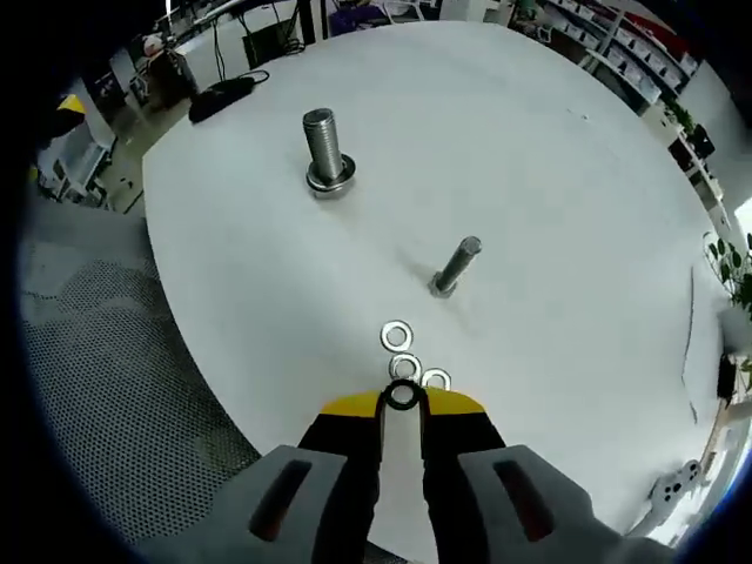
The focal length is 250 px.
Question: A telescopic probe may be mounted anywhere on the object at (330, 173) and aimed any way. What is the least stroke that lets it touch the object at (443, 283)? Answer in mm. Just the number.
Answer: 81

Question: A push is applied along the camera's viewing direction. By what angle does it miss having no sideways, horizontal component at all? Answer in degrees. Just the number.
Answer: 17

